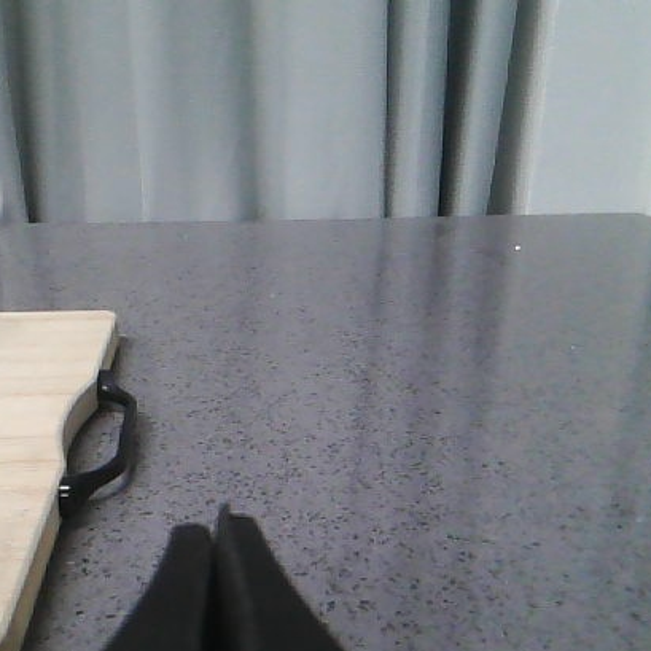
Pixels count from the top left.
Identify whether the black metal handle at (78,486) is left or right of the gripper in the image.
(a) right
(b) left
(b) left
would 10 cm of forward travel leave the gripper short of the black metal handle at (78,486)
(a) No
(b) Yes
(b) Yes
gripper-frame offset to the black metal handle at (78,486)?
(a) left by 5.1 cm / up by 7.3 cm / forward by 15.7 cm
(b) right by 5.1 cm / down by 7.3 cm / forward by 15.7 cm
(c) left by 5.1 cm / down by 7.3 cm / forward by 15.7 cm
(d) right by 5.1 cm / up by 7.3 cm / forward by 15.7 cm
(c) left by 5.1 cm / down by 7.3 cm / forward by 15.7 cm
